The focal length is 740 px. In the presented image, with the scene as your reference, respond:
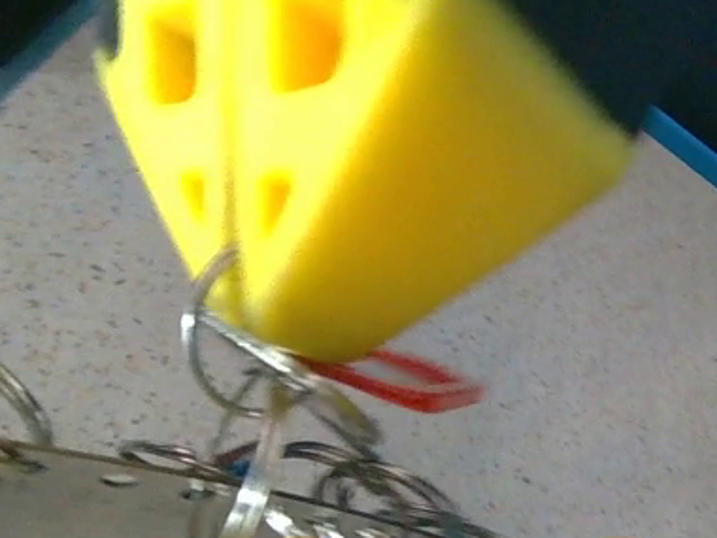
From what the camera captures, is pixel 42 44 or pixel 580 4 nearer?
pixel 580 4

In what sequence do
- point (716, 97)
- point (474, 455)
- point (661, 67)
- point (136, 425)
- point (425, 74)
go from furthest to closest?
point (716, 97)
point (474, 455)
point (136, 425)
point (661, 67)
point (425, 74)

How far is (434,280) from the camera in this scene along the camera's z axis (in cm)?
7.2

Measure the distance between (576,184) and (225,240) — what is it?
0.034 meters

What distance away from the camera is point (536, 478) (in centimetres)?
37.4

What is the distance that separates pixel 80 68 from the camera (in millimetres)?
368

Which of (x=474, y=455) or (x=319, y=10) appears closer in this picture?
(x=319, y=10)

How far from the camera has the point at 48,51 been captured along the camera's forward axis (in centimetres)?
36.4

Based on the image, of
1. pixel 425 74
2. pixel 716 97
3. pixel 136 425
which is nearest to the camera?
pixel 425 74

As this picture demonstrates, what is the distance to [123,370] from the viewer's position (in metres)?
0.300

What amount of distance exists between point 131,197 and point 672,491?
1.119ft

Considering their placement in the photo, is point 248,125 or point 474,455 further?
point 474,455

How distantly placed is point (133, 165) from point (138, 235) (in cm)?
3.8

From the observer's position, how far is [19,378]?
27.9 cm

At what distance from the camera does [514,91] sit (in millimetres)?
61

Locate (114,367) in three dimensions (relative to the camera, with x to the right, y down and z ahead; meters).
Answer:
(-0.094, 0.039, 0.299)

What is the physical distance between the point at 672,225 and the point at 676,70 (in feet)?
1.819

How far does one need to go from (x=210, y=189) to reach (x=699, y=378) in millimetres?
499

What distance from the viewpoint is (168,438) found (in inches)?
11.57

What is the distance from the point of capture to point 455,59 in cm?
5.8

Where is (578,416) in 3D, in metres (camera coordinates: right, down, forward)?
(0.127, 0.085, 0.413)

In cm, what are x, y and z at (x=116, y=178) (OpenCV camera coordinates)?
(-10.7, -4.0, 34.5)

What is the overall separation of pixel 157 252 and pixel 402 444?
5.53 inches
